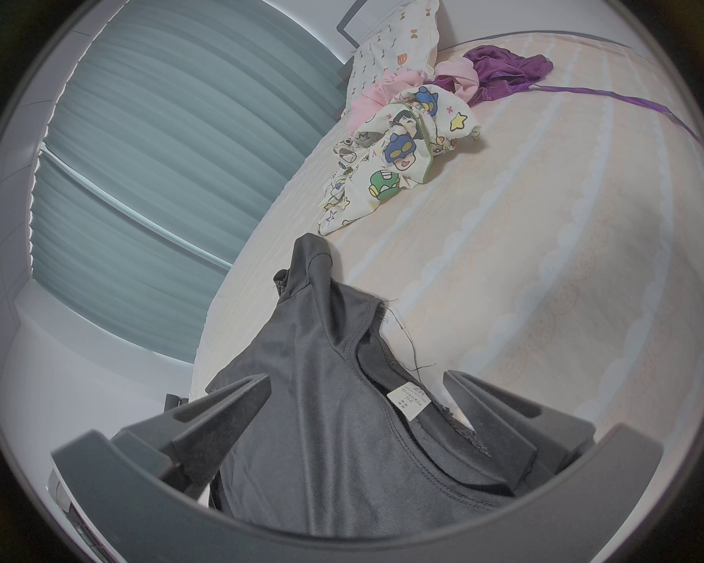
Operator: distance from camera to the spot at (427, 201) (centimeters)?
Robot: 19.4
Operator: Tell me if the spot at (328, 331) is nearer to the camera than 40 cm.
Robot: yes
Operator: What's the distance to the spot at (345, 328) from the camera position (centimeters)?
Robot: 17.7
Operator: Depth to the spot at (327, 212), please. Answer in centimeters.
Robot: 30.7
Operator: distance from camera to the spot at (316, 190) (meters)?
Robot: 0.502
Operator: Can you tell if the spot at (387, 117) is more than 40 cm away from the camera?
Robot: no
